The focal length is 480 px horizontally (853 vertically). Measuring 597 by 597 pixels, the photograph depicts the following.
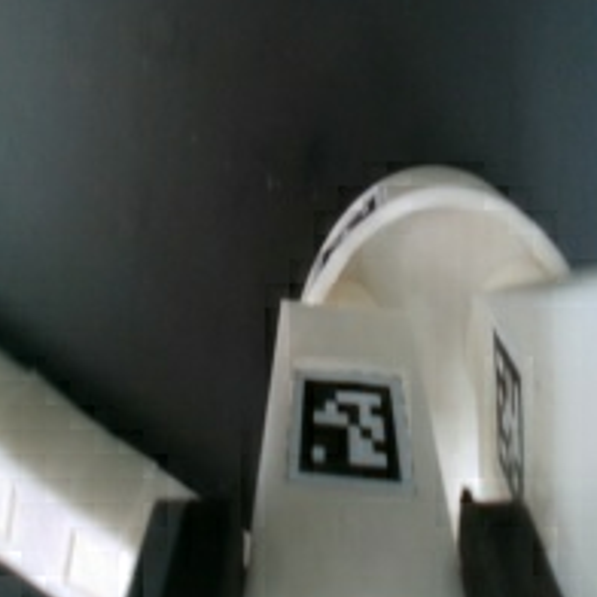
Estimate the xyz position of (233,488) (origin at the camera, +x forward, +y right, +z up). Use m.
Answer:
(0.186, -0.025, -0.041)

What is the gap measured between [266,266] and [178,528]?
10.3cm

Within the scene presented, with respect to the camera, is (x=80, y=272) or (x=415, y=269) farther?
(x=80, y=272)

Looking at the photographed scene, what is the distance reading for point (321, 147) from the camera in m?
0.164

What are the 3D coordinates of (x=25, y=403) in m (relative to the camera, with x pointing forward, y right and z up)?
(0.175, -0.096, -0.021)

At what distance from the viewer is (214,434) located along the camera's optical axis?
183mm

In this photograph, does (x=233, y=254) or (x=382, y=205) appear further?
(x=233, y=254)

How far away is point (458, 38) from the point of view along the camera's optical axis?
15.4 centimetres

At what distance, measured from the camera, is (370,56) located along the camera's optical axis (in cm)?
15.8

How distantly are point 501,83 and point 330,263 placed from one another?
0.215 feet

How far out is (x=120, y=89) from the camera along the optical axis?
16.8 cm

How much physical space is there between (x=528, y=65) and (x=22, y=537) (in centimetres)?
18.5

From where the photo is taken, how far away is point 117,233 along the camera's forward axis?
0.176m

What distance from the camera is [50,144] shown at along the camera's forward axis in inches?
6.82

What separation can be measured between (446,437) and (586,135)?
7.2 cm

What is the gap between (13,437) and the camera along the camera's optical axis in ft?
0.538

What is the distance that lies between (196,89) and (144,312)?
5.0cm

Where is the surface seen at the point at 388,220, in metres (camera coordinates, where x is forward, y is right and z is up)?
(0.149, 0.028, 0.014)

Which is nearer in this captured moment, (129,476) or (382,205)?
(382,205)

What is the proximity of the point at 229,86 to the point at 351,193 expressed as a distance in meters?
0.046

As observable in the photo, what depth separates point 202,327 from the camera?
0.178m
